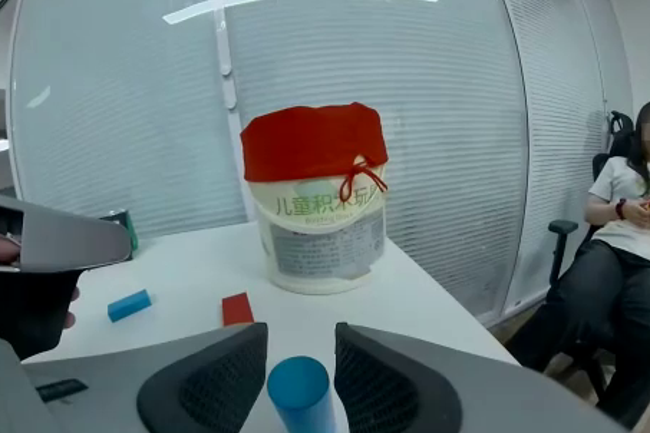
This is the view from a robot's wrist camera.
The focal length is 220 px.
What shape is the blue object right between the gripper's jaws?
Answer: It is a cylinder with a round, flat end.
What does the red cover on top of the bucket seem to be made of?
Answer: Fabric
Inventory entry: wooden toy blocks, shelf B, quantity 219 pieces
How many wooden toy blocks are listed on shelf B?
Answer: 219 pieces
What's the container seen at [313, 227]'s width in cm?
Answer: 14.0 cm, roughly.
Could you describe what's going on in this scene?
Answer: A gripper reaches over a white table with a few colored blocks and a white bucket with a red cloth top tied with a cord. Behind the table are glass panels with a striped, blind-like look, and a person in a white top and dark trousers sits in a black chair on the right.
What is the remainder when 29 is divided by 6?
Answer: 5
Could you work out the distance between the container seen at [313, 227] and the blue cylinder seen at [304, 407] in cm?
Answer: They're about 15.3 cm apart.
